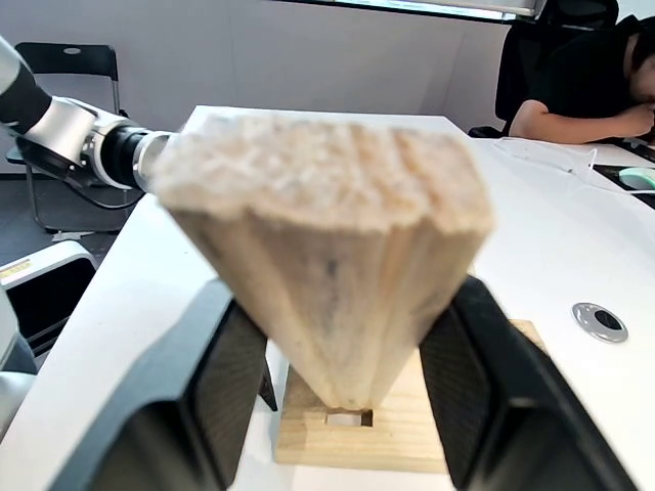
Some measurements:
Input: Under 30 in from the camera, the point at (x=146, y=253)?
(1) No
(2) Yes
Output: (2)
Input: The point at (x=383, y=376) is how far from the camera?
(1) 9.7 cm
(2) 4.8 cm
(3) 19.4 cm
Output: (1)
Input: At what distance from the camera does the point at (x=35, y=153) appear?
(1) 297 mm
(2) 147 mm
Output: (1)
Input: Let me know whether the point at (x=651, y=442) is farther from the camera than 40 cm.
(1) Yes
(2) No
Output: (2)
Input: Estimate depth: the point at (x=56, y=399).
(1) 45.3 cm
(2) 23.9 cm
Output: (2)
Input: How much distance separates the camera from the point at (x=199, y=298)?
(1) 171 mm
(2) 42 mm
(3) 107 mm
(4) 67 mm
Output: (4)
